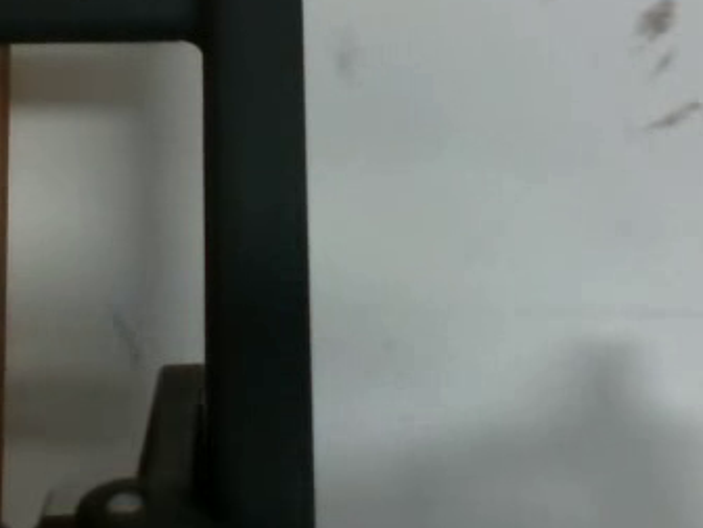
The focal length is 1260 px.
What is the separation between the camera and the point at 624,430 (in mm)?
232

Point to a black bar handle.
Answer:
(254, 154)

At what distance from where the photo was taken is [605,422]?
0.760 ft

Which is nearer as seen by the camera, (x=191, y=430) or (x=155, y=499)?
(x=155, y=499)

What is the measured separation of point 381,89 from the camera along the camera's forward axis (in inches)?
9.52

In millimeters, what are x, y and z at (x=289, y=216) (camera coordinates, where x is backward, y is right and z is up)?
(-162, -8, 6)

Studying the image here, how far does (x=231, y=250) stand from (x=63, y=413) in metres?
0.08

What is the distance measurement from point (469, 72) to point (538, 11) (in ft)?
0.06

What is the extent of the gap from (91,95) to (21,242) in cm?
3.1

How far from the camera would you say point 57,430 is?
0.23 m

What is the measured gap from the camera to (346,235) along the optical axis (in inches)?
9.32

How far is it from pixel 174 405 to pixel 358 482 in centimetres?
7.2

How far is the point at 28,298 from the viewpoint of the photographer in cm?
23.2

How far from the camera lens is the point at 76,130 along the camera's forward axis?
238mm

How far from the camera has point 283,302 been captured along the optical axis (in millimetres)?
160

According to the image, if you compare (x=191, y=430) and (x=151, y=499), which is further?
(x=191, y=430)

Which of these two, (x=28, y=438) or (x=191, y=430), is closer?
(x=191, y=430)

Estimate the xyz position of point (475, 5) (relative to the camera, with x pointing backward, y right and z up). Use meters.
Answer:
(-0.245, 0.024, 0.050)
